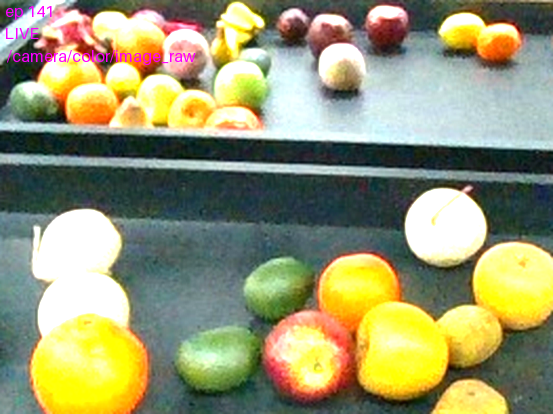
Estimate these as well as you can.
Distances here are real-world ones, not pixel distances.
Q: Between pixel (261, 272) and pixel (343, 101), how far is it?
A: about 75.1 centimeters
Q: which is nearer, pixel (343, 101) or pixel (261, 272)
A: pixel (261, 272)
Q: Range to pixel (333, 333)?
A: about 75.6 centimeters
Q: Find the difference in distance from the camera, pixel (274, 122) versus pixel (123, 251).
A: about 47.1 centimeters
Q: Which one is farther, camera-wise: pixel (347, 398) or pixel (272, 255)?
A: pixel (272, 255)
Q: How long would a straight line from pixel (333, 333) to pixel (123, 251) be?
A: about 36.7 centimeters
